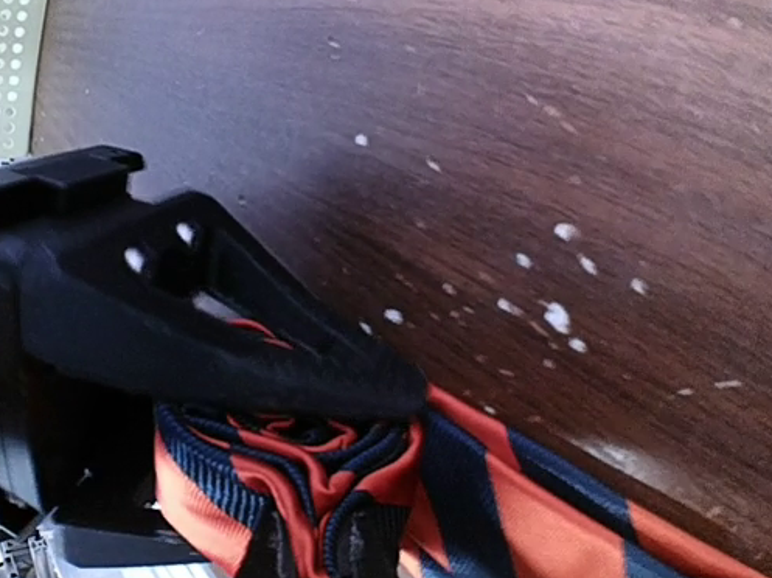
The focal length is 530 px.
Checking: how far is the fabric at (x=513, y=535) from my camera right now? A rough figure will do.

From the lens, the fabric is about 8 centimeters away.

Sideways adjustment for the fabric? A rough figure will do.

With respect to the gripper tips, the lateral displacement of the fabric is 4 centimeters to the right.

